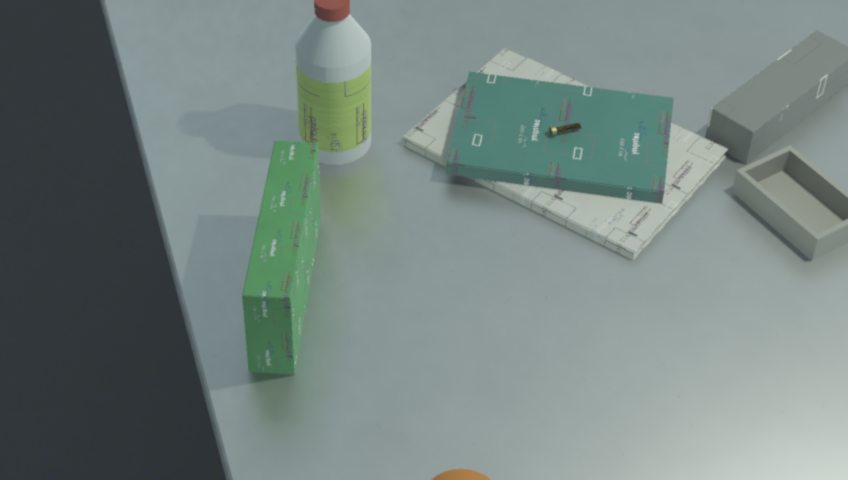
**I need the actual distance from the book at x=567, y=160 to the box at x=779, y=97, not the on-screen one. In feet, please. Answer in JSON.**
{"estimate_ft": 0.7}

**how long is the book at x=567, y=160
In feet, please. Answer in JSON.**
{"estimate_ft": 0.6}

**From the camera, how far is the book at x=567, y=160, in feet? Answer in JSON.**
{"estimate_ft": 4.5}

